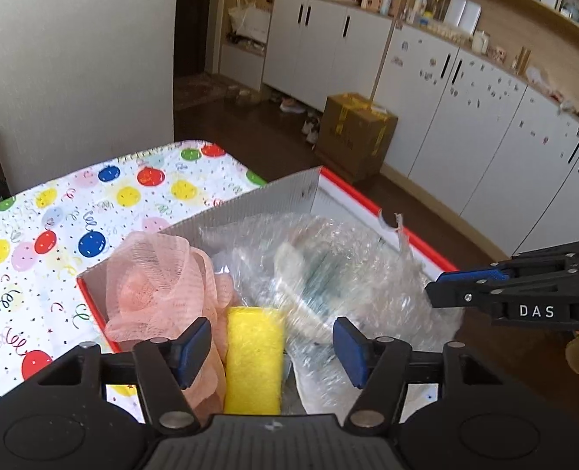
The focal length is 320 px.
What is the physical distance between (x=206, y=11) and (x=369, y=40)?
1.65m

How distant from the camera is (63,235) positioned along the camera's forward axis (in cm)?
35.3

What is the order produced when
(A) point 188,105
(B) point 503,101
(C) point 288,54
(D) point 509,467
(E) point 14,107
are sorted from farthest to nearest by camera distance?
1. (A) point 188,105
2. (C) point 288,54
3. (B) point 503,101
4. (E) point 14,107
5. (D) point 509,467

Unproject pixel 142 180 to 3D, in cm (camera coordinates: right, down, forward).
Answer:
(-22.4, -8.5, 45.7)

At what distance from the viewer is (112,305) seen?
197 millimetres

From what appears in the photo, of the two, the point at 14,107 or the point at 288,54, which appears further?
the point at 288,54

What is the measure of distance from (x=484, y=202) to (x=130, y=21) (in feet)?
6.14

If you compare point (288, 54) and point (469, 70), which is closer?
point (469, 70)

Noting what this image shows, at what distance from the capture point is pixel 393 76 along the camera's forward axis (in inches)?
66.00

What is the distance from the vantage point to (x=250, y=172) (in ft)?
1.69

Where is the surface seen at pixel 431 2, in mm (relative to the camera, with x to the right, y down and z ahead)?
(878, -1411, 1458)

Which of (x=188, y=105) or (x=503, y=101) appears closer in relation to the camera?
(x=503, y=101)

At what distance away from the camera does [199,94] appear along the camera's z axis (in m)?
2.46

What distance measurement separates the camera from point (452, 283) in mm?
196

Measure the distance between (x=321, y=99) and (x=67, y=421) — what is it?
2313mm

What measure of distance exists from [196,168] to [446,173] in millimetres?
1607

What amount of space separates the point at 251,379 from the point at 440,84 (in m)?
1.79

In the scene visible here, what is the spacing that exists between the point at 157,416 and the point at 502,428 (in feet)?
0.24

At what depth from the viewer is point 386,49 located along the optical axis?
1.62 metres

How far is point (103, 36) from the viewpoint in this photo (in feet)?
2.67

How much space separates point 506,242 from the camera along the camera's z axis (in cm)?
156.2

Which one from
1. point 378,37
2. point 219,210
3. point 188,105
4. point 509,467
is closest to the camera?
point 509,467

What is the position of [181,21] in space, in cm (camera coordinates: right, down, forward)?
(-91.1, -187.5, 227.4)
